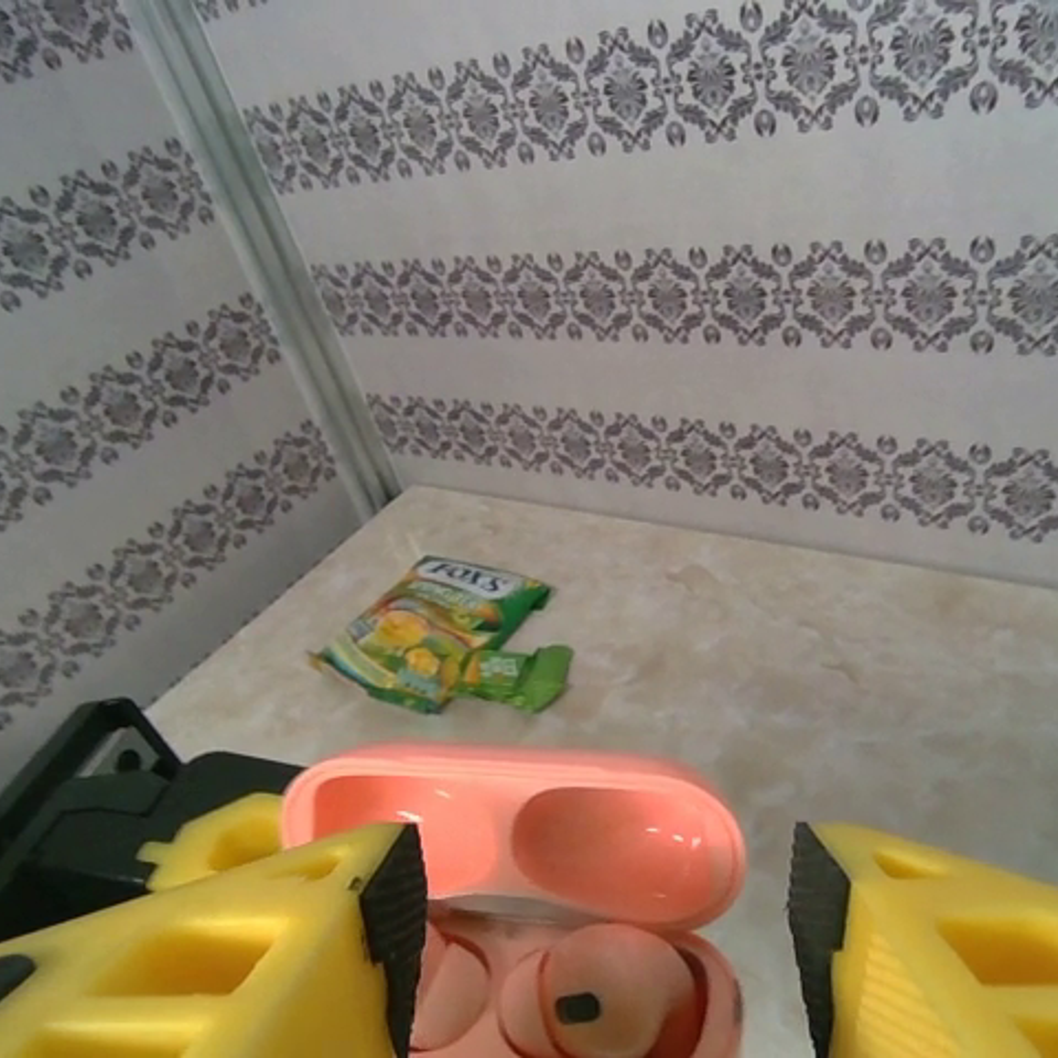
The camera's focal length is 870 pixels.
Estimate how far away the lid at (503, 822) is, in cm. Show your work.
Actual size ≈ 5.9 cm
Opposite edges: (284, 794), (743, 854)
Size in pixels = √((743 - 284)² + (854 - 794)²) = 463 px
Distance = focal length · actual size / size in pixels = 870 · 5.9 / 463 = 11.1 cm
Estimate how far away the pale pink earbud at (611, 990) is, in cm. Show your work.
Actual size ≈ 2.4 cm
Opposite edges: (503, 990), (699, 990)
Size in pixels = 699 - 503 = 196 px
Distance = focal length · actual size / size in pixels = 870 · 2.4 / 196 = 10.7 cm
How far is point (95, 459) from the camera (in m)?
0.701
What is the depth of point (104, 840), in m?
0.129
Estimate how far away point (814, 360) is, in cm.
57.8
